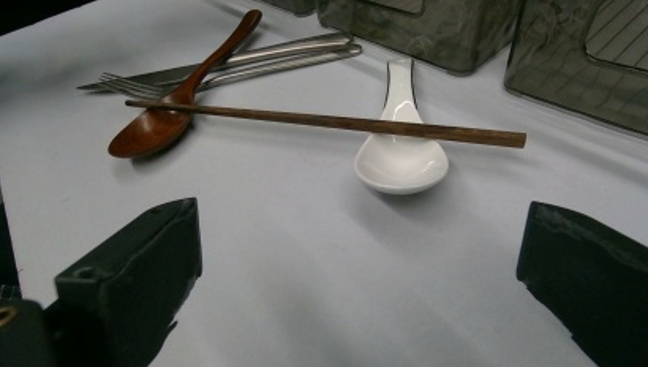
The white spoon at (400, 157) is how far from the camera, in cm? Approximately 16.9 cm
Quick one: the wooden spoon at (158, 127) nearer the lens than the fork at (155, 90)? Yes
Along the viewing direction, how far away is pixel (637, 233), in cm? Approximately 13.1 cm
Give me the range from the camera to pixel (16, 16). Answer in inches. Approximately 18.3 in
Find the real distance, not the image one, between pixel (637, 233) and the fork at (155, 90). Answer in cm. Approximately 29.9 cm
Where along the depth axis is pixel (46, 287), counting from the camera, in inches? Approximately 6.6 in
